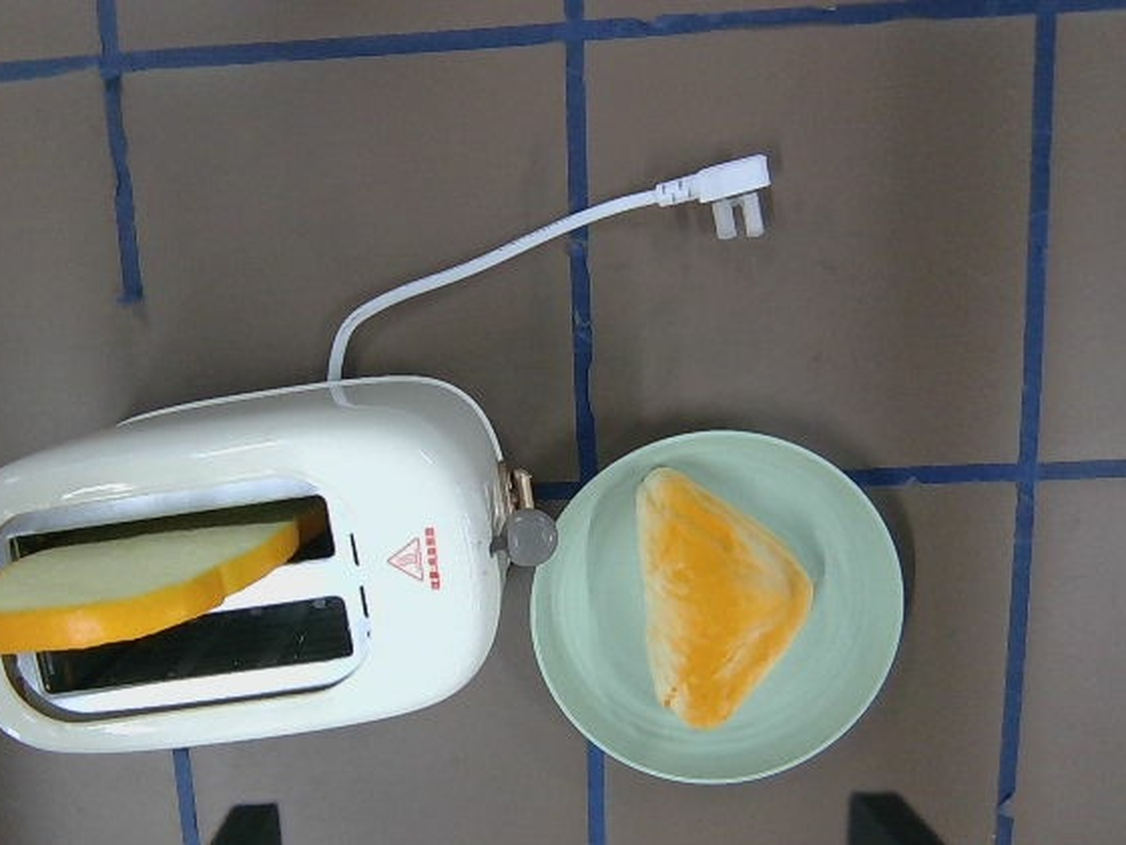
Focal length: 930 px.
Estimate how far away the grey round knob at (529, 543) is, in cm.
39.2
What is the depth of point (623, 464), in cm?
48.9
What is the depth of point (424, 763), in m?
0.546
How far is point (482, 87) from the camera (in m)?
0.478
